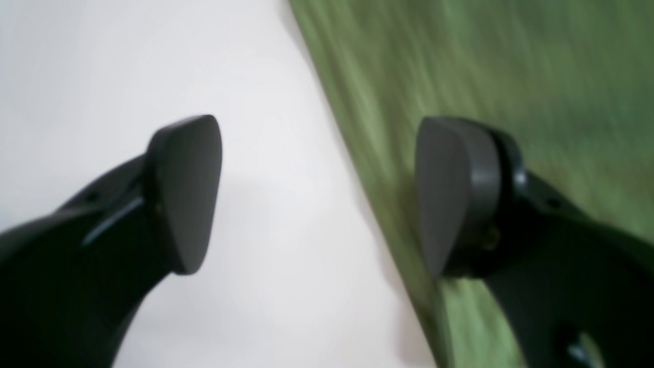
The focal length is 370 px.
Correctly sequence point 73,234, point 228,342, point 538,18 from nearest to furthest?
point 73,234 < point 538,18 < point 228,342

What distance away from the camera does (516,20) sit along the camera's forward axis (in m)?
0.172

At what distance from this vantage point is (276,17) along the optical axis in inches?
8.37

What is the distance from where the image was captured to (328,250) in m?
0.223

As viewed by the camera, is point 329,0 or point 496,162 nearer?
point 496,162

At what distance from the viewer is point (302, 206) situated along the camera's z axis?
0.225 meters

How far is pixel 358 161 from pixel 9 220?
1.035 ft

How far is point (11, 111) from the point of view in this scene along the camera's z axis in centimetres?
30.3

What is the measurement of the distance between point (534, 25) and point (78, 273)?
197 mm

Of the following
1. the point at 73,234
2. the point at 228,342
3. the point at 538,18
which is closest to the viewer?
the point at 73,234

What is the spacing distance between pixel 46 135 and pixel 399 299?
0.965 feet

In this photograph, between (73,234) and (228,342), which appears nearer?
(73,234)

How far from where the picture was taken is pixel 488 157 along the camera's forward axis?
7.5cm

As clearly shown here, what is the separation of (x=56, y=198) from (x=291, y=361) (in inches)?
8.86

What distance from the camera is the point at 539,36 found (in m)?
0.170

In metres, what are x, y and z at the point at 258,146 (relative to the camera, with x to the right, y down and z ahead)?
(-0.042, -0.023, 0.230)

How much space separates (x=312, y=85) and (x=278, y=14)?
4.7 cm

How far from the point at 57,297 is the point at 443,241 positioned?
0.253 ft

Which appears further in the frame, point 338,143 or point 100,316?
point 338,143

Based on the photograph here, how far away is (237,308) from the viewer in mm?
249

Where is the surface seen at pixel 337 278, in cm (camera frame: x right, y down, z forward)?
(0.6, 5.5, 22.2)

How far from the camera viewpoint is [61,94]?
0.920 feet

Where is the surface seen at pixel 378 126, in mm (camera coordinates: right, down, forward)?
(28, -31, 201)
